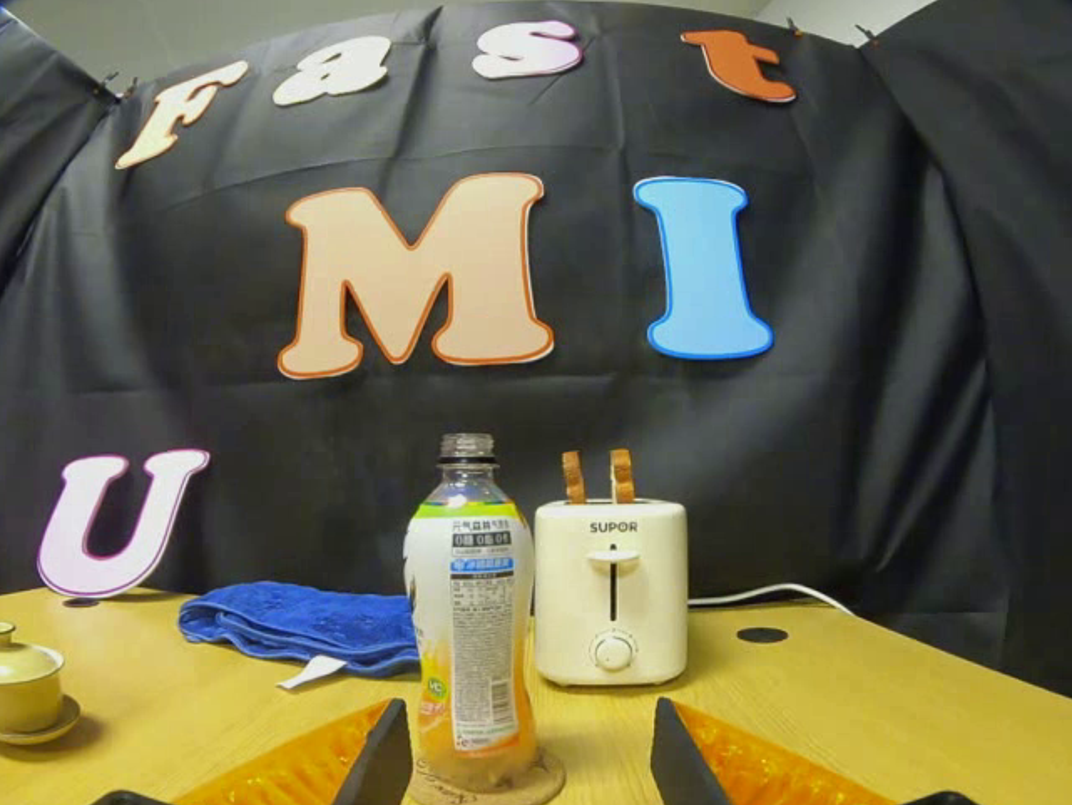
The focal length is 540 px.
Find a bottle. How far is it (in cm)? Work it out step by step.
Position in the image: (470, 543)
Edge pixels: (413, 614), (530, 610)
Apparent size = √((530 - 413)² + (614 - 610)²) = 117 px
True size ≈ 5.9 cm
Distance from the camera = focal length · true size / apparent size = 540 · 5.9 / 117 = 27.2 cm
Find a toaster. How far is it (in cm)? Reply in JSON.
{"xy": [612, 546], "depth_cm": 41.7}
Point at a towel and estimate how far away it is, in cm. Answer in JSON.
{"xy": [285, 621], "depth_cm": 51.9}
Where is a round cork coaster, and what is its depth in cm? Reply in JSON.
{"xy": [530, 789], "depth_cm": 26.4}
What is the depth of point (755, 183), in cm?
70.4
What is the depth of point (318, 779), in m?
0.098
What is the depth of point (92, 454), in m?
0.747
